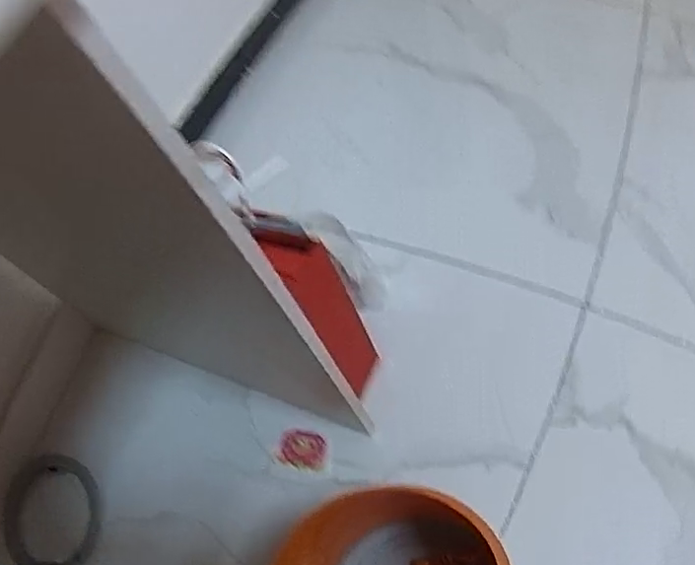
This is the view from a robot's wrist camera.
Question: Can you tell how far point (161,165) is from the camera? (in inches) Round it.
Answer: 14 in.

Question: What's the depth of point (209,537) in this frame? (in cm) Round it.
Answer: 79 cm.

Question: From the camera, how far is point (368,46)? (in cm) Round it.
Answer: 125 cm.

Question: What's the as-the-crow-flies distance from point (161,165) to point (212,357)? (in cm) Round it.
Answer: 49 cm.

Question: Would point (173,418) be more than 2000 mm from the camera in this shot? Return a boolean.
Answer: False

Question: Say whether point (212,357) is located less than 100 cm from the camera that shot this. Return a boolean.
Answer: True

